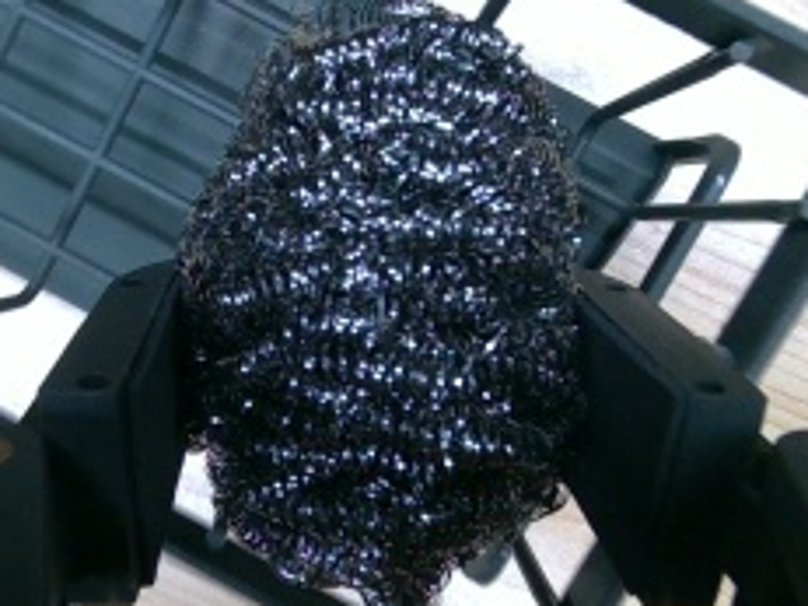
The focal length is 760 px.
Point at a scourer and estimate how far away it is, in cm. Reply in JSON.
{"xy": [379, 239], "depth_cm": 7.0}
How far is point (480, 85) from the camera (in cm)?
7.4
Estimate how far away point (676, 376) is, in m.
0.07
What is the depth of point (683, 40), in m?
0.18
